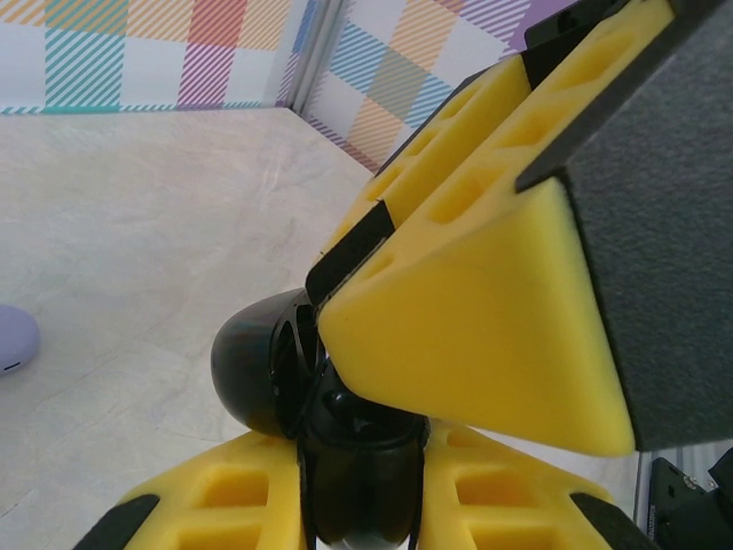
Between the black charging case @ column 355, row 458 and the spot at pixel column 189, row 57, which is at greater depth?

spot at pixel column 189, row 57

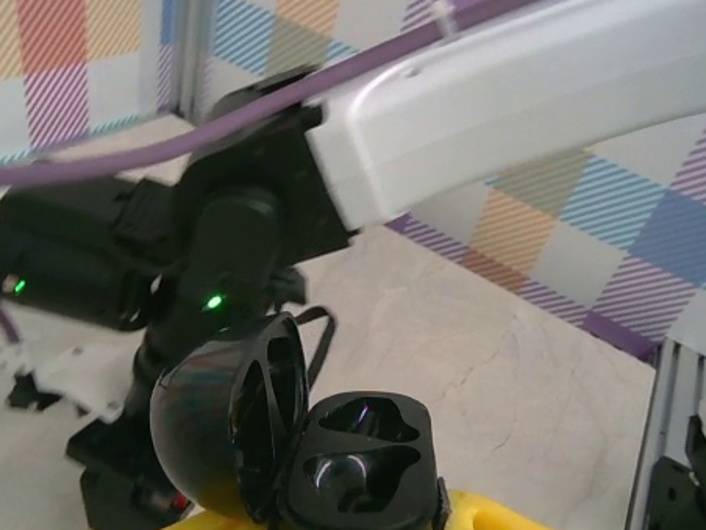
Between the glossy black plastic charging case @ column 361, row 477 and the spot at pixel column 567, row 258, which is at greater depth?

spot at pixel column 567, row 258

